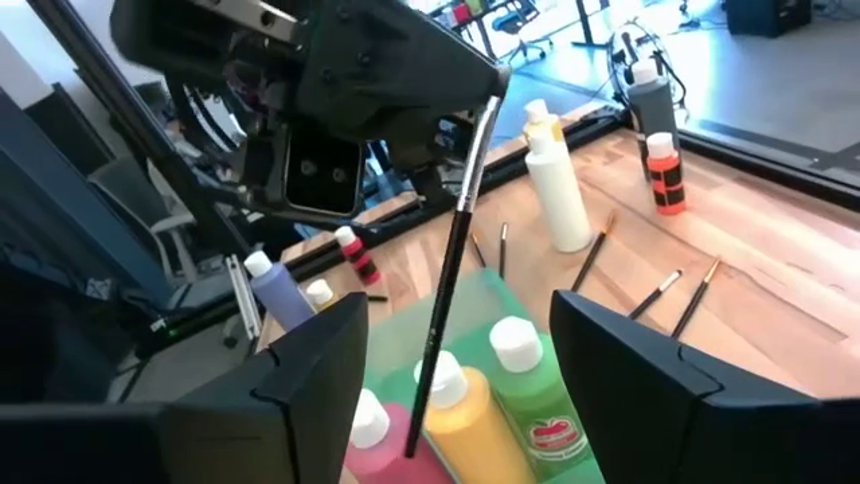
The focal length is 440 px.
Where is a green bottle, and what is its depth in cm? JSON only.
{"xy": [532, 395], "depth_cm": 25.4}
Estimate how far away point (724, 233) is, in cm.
47.8
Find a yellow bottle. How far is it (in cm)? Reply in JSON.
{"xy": [320, 295], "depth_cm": 55.5}
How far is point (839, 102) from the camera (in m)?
2.00
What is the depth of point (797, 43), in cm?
265.8
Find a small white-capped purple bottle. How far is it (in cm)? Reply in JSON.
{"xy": [278, 295], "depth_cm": 55.6}
